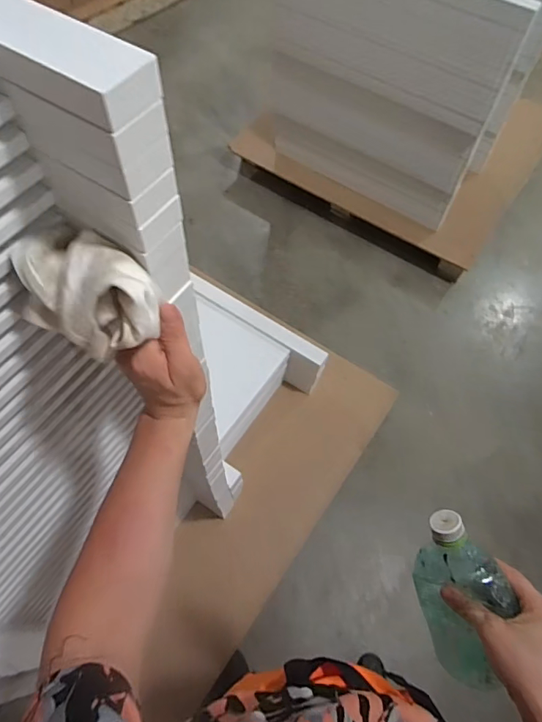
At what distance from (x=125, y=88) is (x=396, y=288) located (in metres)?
1.701

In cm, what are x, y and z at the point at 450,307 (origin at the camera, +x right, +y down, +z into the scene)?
(68.6, -20.6, 185.2)

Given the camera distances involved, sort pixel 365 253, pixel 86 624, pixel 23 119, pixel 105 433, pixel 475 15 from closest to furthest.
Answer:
pixel 23 119
pixel 86 624
pixel 105 433
pixel 475 15
pixel 365 253

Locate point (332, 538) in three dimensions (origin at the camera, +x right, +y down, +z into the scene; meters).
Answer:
(0.180, 0.516, 1.405)

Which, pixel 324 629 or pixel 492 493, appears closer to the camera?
pixel 324 629

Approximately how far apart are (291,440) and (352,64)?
1.301 metres

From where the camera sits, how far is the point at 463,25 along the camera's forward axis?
135.0 centimetres

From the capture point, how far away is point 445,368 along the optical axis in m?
1.656

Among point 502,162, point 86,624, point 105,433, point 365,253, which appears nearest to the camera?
point 86,624

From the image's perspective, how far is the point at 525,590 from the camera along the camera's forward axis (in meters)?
0.461

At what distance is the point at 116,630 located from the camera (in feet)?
1.259

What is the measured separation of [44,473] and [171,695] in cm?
72.8

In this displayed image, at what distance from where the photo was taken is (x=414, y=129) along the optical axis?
66.21 inches

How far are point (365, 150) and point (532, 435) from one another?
1.189m

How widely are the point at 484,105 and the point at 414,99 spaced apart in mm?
269

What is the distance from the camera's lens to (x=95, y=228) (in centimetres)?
38.4

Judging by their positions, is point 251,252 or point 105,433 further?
point 251,252

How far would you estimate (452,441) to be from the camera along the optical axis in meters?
1.509

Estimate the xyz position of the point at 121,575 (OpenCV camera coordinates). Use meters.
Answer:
(-0.123, 0.177, 0.398)

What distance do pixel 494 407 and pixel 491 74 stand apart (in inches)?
38.87

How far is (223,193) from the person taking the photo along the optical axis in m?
2.163

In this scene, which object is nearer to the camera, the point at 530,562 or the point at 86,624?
the point at 86,624

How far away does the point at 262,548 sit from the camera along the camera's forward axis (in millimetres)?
1167
